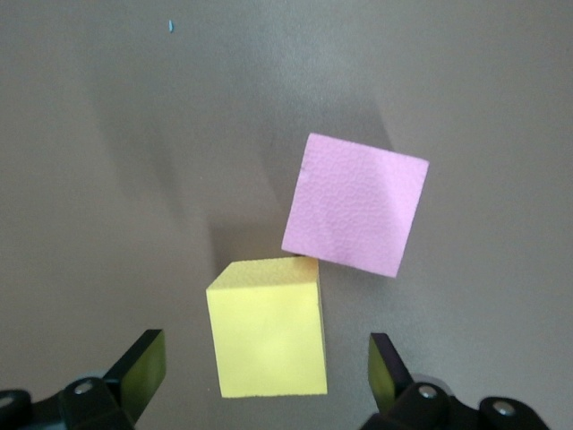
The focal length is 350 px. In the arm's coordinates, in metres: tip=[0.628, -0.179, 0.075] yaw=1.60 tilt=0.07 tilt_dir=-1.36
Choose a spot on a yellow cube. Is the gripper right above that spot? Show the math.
Yellow cube: pixel (263, 302)
Spot straight below the gripper: (272, 330)
Offset right in the picture ≈ -0.005 m
Offset up in the picture ≈ 0.016 m
Picture right, in the arm's axes = (cos(yaw), sin(yaw)) = (cos(1.60), sin(1.60)) = (-0.029, 1.000)
Picture up, in the arm's axes = (-sin(yaw), cos(yaw)) = (-1.000, -0.029)
Move = offset right × picture right + offset up × picture up = -0.005 × (-0.029, 1.000) + 0.016 × (-1.000, -0.029) = (-0.016, -0.005) m
Goal = tip + move = (0.628, -0.179) + (-0.016, -0.005) = (0.612, -0.184) m
Distance to move = √((-0.016)² + (-0.005)²) = 0.017 m
Lined up (within 0.02 m)? 0.017 < 0.02, so yes
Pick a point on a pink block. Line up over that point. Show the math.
Pink block: pixel (356, 193)
Spot straight below the gripper: (272, 330)
Offset right in the picture ≈ 0.044 m
Offset up in the picture ≈ 0.073 m
Picture right, in the arm's axes = (cos(yaw), sin(yaw)) = (cos(1.60), sin(1.60)) = (-0.029, 1.000)
Picture up, in the arm's axes = (-sin(yaw), cos(yaw)) = (-1.000, -0.029)
Move = offset right × picture right + offset up × picture up = 0.044 × (-0.029, 1.000) + 0.073 × (-1.000, -0.029) = (-0.074, 0.042) m
Goal = tip + move = (0.628, -0.179) + (-0.074, 0.042) = (0.554, -0.137) m
Distance to move = √((-0.074)² + 0.042²) = 0.085 m
Lined up already (within 0.02 m)? 0.085 ≥ 0.02, so no
